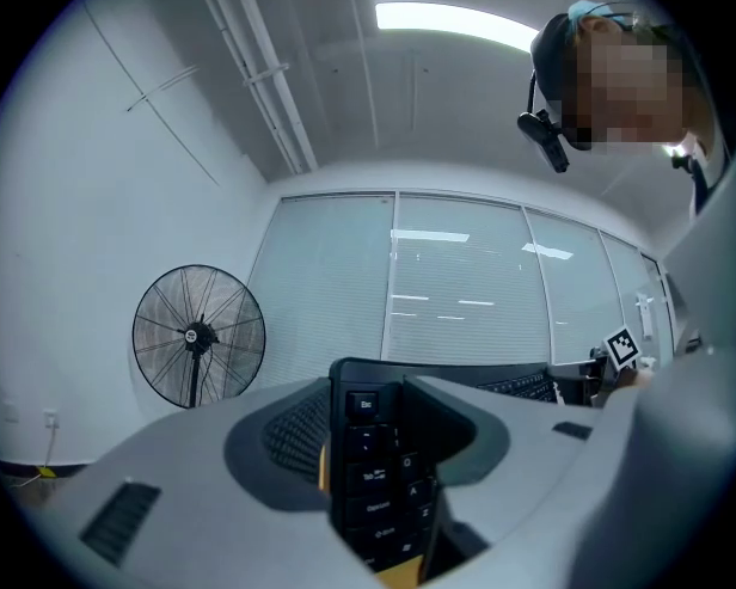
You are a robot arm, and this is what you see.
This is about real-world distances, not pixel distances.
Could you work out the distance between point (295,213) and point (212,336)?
112.4 cm
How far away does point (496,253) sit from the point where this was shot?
106.8 cm
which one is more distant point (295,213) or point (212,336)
point (295,213)
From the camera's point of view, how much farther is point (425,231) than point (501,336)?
26.9 cm
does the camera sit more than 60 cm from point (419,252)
yes
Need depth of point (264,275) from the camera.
123.1 cm
